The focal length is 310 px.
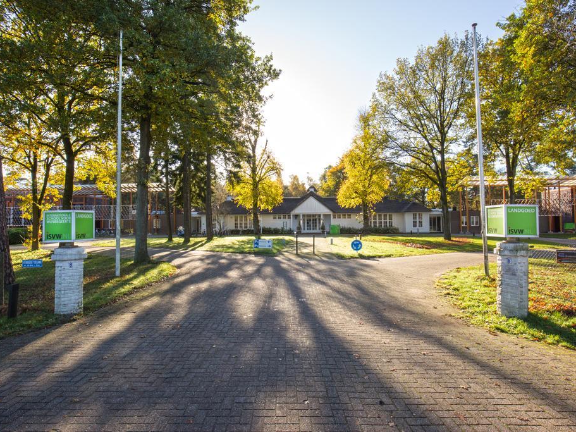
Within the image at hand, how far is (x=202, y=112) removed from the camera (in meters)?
12.7

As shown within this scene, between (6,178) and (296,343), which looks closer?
(296,343)

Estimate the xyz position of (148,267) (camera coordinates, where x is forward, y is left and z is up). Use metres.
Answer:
(12.35, 5.61, -2.07)

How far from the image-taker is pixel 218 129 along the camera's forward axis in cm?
1418

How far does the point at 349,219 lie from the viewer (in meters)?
45.1

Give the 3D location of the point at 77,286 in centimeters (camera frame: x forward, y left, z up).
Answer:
(674, 464, -156)

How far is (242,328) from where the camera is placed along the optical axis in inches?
227

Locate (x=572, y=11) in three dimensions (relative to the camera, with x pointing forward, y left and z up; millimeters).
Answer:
(10842, -9943, 7158)

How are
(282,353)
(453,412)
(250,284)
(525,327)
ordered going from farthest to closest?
1. (250,284)
2. (525,327)
3. (282,353)
4. (453,412)

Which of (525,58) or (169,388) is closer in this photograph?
(169,388)

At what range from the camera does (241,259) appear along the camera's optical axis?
15.7 m

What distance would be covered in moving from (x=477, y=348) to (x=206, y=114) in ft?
40.0

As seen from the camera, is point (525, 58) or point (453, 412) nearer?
point (453, 412)

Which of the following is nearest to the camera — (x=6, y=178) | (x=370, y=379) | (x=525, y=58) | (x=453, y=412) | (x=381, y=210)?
(x=453, y=412)

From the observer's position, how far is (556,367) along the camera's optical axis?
14.0 ft

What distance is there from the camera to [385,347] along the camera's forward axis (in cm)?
494

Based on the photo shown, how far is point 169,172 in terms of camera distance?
2986 cm

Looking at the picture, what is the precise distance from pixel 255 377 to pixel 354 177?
33.5m

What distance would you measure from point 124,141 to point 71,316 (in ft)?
38.6

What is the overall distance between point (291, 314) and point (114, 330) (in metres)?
3.46

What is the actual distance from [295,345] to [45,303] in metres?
6.19

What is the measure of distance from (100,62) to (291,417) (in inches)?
558

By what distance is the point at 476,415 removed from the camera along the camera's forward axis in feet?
10.3
